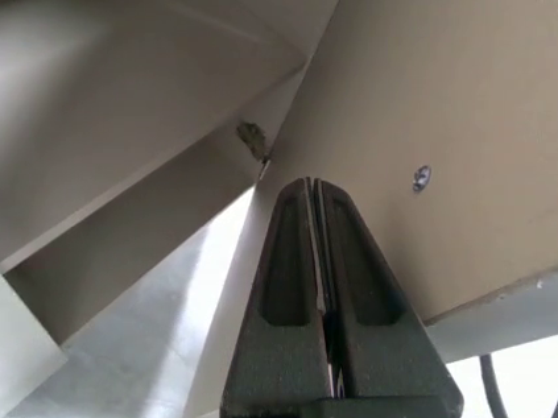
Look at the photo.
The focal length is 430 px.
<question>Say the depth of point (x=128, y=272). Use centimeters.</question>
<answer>60.1 centimeters</answer>
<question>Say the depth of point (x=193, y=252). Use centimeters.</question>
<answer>77.1 centimeters</answer>
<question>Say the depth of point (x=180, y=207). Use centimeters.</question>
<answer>66.8 centimeters</answer>
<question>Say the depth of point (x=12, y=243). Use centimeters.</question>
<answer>31.3 centimeters</answer>
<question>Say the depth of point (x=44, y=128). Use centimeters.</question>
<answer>36.2 centimeters</answer>
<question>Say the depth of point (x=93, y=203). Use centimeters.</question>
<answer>35.4 centimeters</answer>
